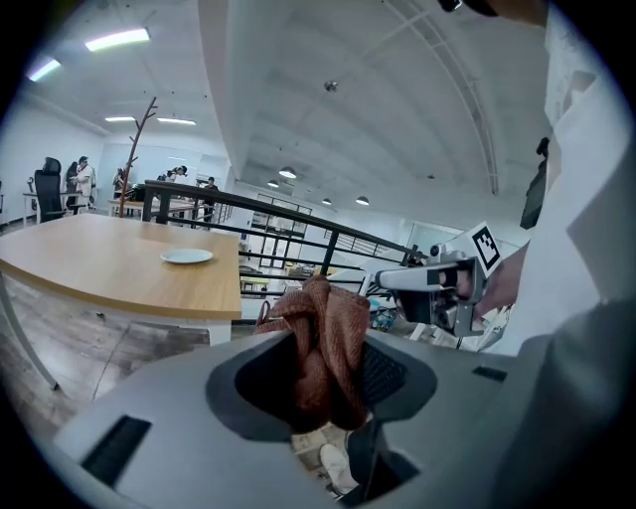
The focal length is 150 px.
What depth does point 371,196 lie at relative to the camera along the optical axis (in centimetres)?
614.8

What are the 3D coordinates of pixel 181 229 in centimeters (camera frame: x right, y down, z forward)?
(-83.2, -16.0, 70.8)

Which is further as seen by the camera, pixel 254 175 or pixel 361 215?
pixel 361 215

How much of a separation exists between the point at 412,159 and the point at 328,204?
4.80 m

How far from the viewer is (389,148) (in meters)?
3.34

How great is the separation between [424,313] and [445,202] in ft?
20.00

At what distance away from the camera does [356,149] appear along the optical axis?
379.0 centimetres

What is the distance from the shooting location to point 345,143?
3.64 m

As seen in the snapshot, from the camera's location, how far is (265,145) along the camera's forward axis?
417.9cm

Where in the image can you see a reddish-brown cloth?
(320,313)

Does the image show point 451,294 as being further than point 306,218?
No

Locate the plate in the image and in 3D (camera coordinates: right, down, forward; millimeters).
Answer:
(187, 255), at (-469, 1, 432)

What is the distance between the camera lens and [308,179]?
6.24 m

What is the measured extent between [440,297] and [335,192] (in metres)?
7.52

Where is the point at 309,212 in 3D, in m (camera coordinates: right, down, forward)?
(-0.487, -2.259, 7.579)

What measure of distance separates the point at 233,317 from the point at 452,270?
0.39m

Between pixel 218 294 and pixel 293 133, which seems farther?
pixel 293 133

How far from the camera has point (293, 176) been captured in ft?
13.32

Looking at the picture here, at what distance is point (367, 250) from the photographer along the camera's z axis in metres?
6.12
